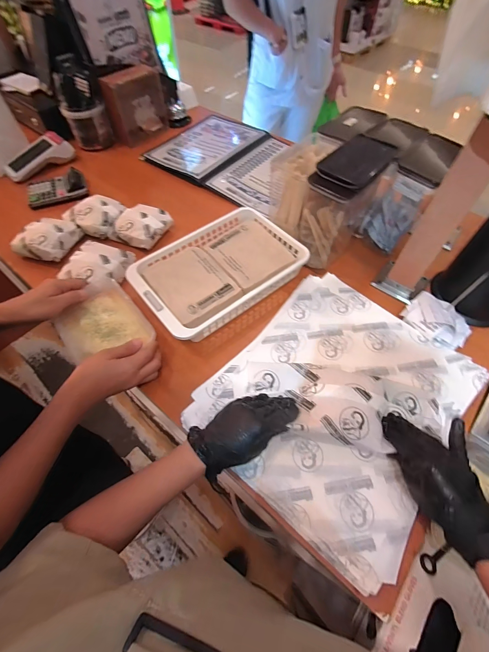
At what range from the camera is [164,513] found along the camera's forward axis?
1169 mm

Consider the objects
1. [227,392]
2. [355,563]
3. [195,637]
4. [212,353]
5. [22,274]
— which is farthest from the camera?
[22,274]

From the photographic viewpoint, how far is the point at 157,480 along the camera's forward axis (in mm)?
330

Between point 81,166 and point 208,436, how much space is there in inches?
32.94

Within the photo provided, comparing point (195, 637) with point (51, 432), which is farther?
point (51, 432)

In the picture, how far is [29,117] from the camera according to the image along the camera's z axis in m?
0.86

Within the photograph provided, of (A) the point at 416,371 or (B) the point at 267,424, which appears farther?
(A) the point at 416,371

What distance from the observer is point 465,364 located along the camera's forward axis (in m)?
0.47

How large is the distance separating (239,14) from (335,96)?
23.83 inches

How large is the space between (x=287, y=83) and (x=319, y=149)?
1.06 meters

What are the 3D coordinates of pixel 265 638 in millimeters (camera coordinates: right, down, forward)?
(15, 222, 210)

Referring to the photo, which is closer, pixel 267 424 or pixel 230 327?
pixel 267 424

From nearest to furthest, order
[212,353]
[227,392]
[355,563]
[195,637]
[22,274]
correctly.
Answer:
1. [195,637]
2. [355,563]
3. [227,392]
4. [212,353]
5. [22,274]

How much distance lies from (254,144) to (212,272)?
0.51 m

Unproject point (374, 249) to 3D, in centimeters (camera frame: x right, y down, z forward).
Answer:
(28.0, -16.6, 63.7)

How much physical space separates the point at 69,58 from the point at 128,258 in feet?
2.09

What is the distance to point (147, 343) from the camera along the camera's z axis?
0.45m

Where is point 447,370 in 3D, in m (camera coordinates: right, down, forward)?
(0.321, 0.070, 0.466)

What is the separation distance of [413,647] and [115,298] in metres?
0.62

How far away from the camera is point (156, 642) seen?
0.19 metres

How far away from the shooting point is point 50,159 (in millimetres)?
787

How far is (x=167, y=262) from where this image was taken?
561 mm

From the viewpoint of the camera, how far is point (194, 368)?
0.49 metres
